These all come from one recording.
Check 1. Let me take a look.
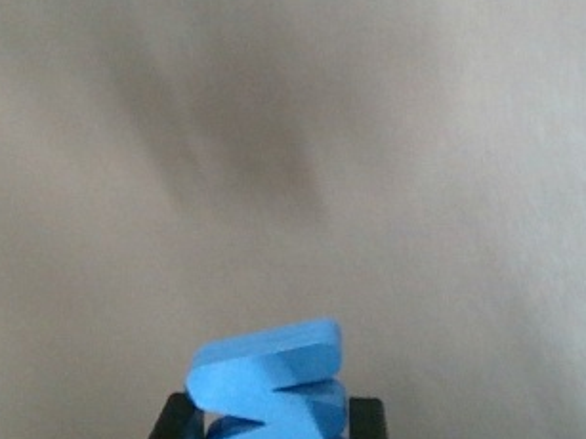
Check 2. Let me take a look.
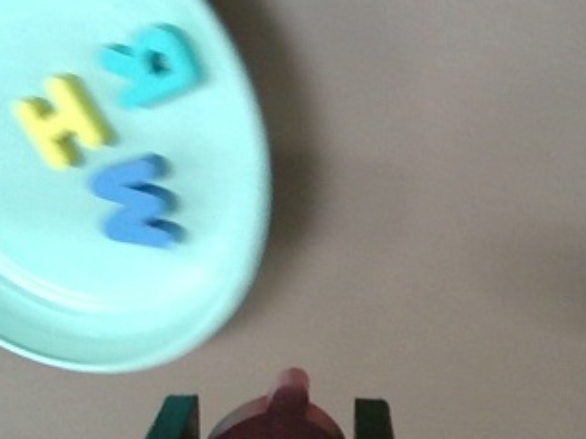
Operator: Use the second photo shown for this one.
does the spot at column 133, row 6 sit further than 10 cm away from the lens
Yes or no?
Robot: Yes
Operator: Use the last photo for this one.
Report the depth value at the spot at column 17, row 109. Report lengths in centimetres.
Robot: Roughly 29.8 cm
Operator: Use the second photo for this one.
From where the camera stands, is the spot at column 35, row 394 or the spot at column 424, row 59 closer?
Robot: The spot at column 424, row 59
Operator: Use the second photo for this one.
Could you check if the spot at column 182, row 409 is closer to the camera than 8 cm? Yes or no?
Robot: No
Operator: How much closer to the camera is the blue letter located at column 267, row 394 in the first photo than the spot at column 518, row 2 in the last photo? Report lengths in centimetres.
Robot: 9.0 cm
